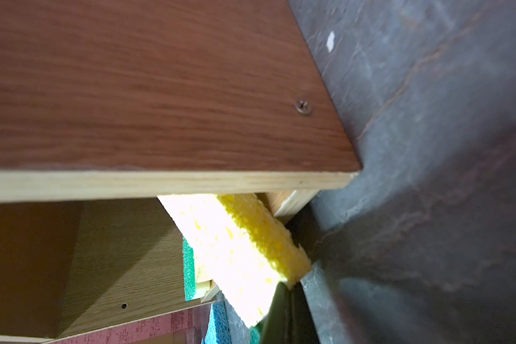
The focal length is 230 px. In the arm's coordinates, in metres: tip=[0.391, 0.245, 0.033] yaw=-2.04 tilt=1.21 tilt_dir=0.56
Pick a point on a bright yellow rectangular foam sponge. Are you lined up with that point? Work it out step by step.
Bright yellow rectangular foam sponge: pixel (239, 240)
Going straight down, the gripper lands at: (321, 284)
Gap right in the picture ~ -0.008 m
Gap up in the picture ~ 0.021 m
Picture right, in the arm's axes = (cos(yaw), sin(yaw)) = (cos(-2.04), sin(-2.04)) = (-0.452, -0.892)
Picture up, in the arm's axes = (-sin(yaw), cos(yaw)) = (0.892, -0.452)
Move = gap right * picture right + gap up * picture up = -0.008 * (-0.452, -0.892) + 0.021 * (0.892, -0.452) = (0.022, -0.002) m
Target = tip + move = (0.391, 0.245) + (0.022, -0.002) = (0.413, 0.243) m
Distance to move = sqrt(0.022**2 + (-0.002)**2) = 0.022 m
Lined up (within 0.02 m)? 0.022 >= 0.02, so no
